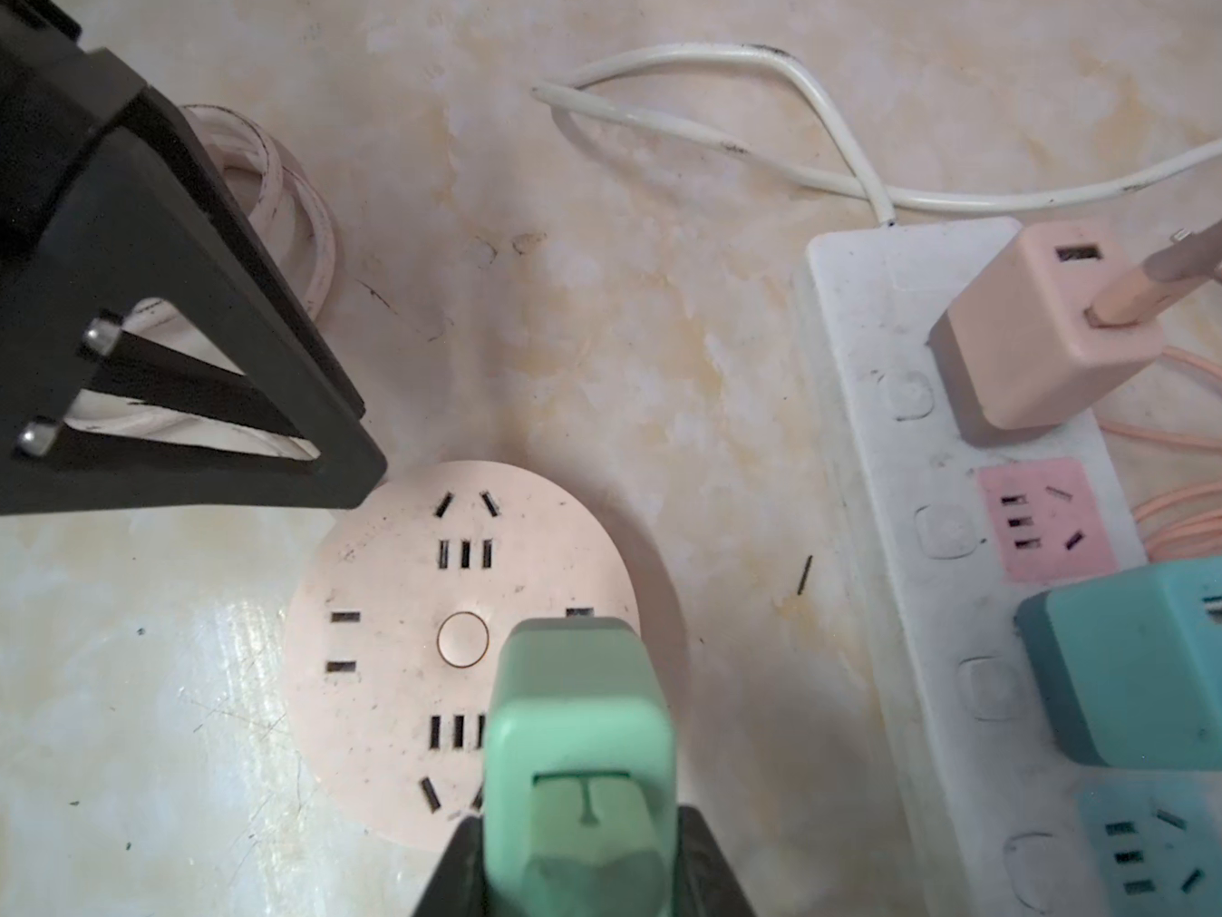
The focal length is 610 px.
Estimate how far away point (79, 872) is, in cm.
17.9
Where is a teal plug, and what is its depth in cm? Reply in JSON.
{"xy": [1151, 646], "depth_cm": 13.3}
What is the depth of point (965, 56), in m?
0.275
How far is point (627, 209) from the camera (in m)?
0.249
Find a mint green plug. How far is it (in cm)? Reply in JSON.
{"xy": [577, 744], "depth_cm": 7.9}
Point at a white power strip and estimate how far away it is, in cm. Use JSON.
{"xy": [1097, 865], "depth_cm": 15.5}
